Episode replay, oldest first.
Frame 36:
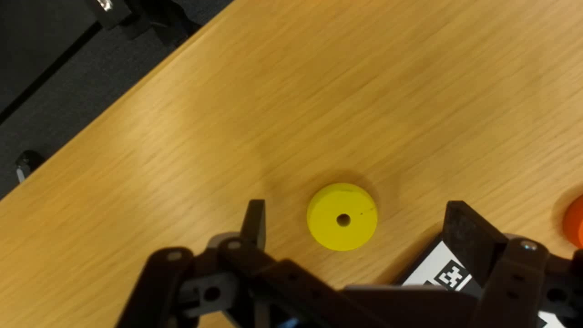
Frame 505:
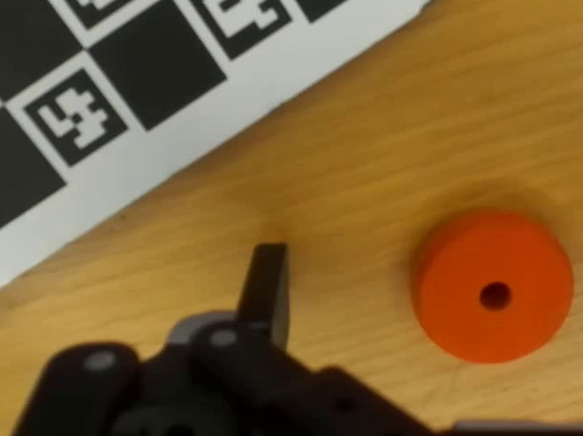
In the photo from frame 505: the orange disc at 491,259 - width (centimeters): 3.7
